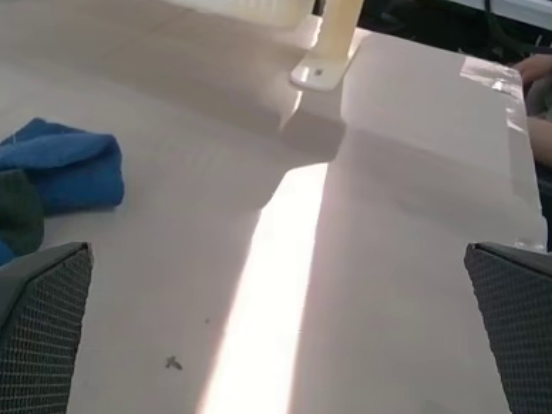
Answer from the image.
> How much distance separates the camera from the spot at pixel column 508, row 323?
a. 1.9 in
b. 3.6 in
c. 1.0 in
b
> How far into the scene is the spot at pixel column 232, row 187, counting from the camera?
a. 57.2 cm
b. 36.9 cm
b
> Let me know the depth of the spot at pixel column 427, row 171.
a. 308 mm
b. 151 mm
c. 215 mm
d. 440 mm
d
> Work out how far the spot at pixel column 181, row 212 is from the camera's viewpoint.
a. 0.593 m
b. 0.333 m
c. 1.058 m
b
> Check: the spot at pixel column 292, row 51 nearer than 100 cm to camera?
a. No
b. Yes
b
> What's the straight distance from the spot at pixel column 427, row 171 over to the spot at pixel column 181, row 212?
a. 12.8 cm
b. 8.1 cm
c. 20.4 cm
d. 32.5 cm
c
